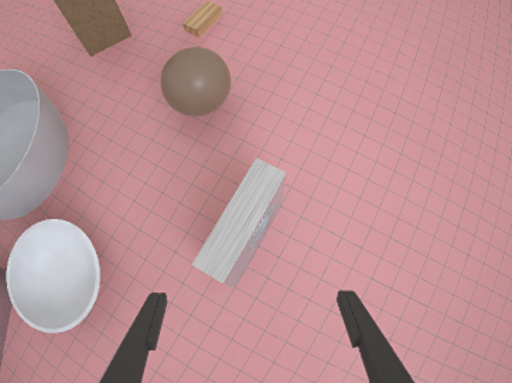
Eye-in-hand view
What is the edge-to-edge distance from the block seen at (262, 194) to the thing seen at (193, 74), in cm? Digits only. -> 6.8
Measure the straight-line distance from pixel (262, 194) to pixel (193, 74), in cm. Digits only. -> 10.7
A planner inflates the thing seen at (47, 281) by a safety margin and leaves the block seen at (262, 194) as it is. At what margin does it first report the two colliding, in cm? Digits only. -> 7.5
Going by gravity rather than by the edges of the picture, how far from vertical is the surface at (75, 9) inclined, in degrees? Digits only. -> 0
